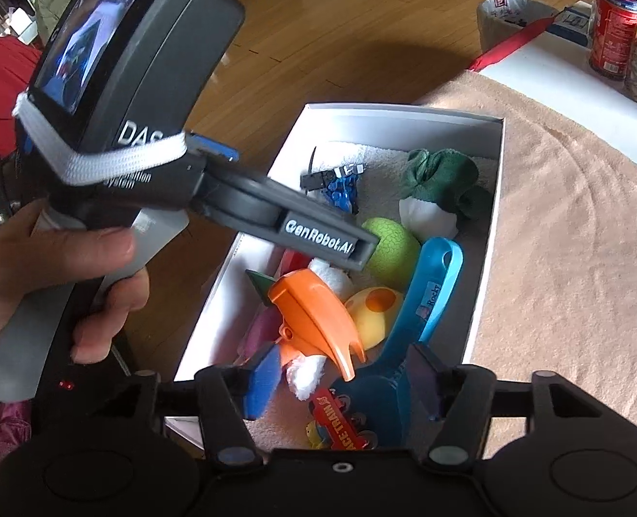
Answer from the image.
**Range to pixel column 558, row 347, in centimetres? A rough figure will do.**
28cm

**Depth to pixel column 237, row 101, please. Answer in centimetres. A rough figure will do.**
117cm

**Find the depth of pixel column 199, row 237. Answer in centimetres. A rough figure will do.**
91cm

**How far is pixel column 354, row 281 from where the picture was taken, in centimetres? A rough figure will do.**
34cm

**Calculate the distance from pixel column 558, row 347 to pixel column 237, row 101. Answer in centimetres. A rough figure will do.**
121cm

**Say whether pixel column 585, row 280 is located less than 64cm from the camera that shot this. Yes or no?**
yes

